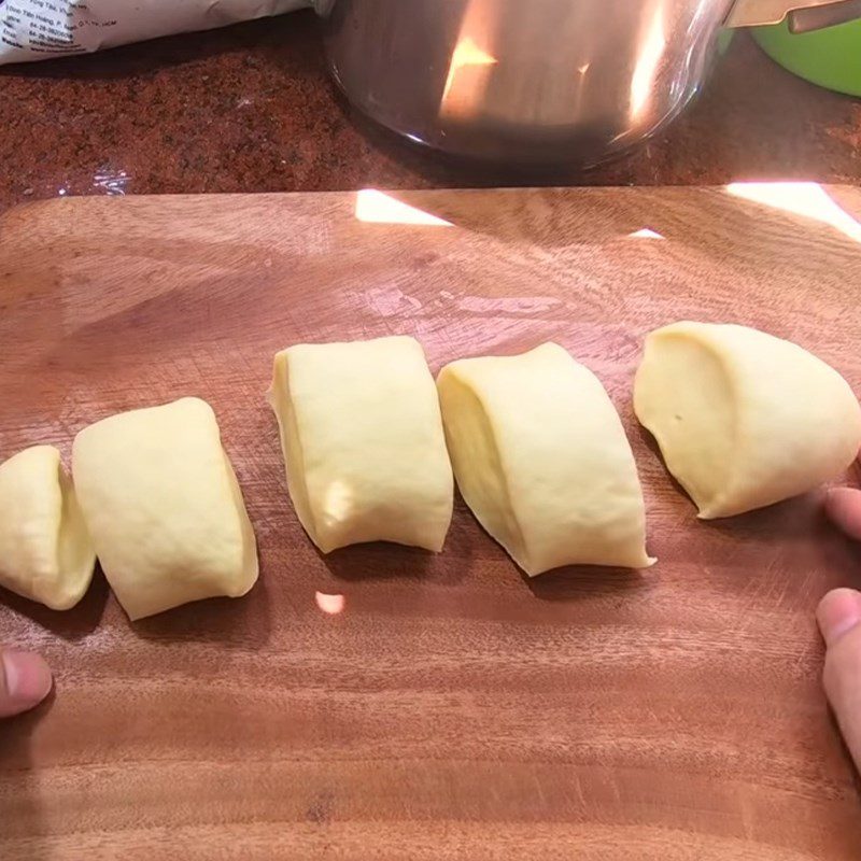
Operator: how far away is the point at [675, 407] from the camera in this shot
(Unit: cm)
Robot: ~46.5 centimetres
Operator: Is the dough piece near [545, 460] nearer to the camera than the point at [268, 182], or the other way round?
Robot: The dough piece near [545, 460]
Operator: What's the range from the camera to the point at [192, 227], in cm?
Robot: ~49.1 centimetres
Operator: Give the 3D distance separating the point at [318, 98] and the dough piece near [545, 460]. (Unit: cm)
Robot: ~20.8 centimetres
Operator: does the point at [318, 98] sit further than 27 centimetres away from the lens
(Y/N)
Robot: Y
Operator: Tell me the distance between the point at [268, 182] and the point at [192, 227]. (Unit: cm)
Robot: ~5.4 centimetres
